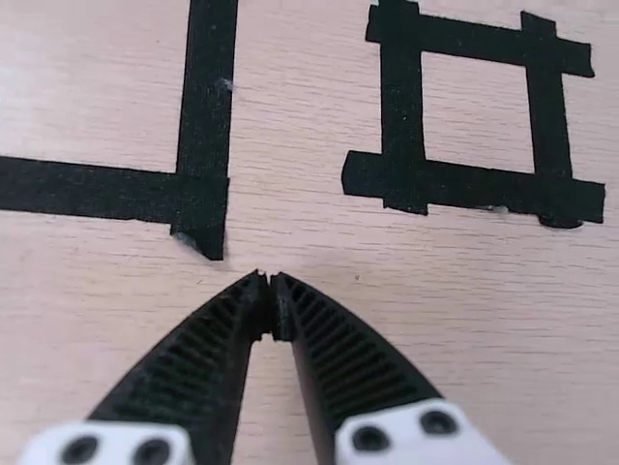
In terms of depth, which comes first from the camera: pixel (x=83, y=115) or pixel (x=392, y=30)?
That's pixel (x=83, y=115).

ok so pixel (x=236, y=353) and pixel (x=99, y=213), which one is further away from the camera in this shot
It's pixel (x=99, y=213).

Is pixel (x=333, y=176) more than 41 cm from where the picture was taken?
no

